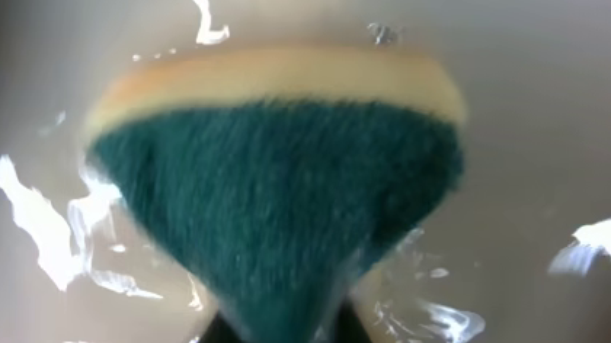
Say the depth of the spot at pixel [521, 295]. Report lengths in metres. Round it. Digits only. 0.10
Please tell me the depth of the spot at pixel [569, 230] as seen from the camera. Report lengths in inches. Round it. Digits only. 4
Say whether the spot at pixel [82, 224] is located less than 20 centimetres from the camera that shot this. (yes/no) Yes
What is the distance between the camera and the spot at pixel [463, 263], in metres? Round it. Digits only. 0.10
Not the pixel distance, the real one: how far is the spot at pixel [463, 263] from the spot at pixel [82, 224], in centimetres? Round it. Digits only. 8
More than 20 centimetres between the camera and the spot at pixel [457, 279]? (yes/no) No
